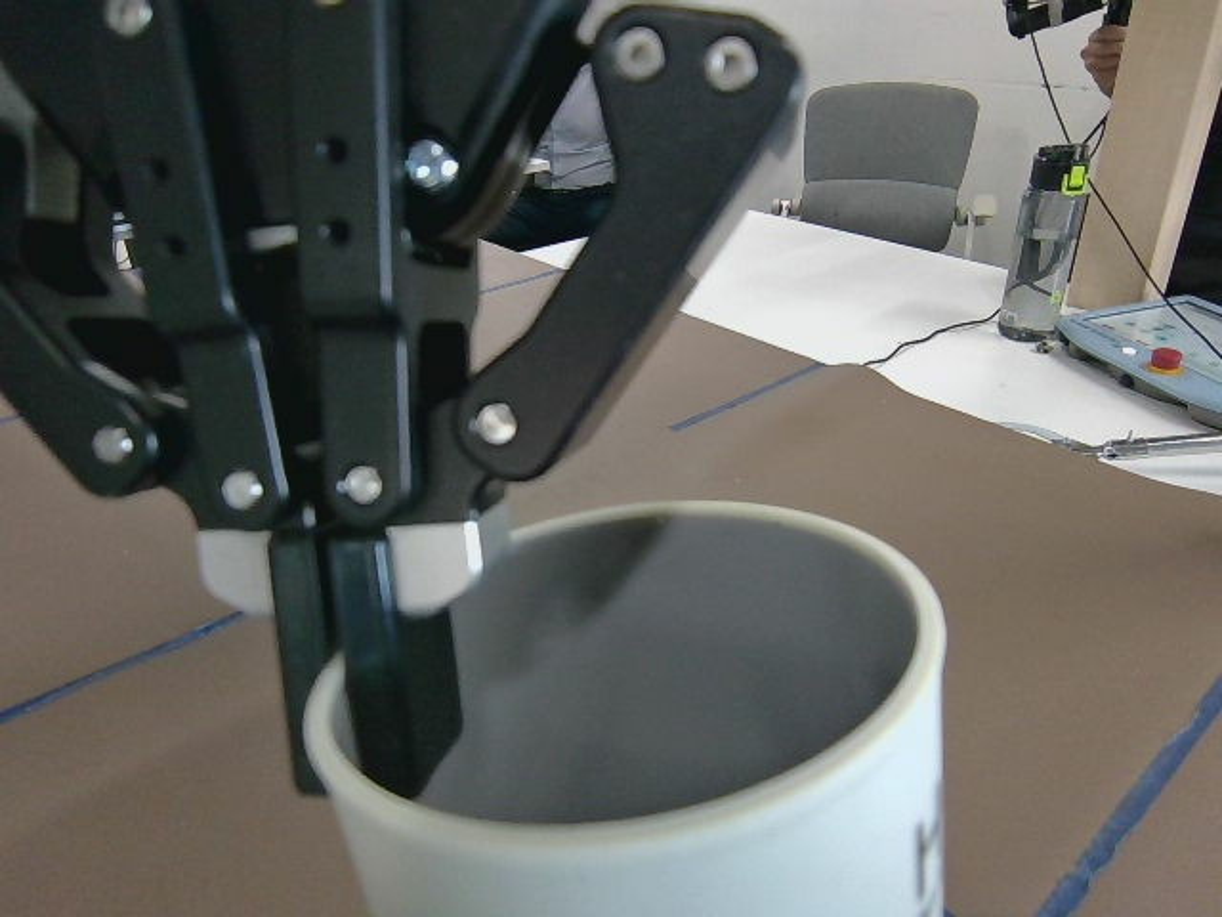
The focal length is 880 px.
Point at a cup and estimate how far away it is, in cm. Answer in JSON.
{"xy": [701, 682], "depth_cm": 15.6}
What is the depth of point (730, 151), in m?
0.10
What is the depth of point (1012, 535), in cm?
57.2
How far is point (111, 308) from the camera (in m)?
0.14
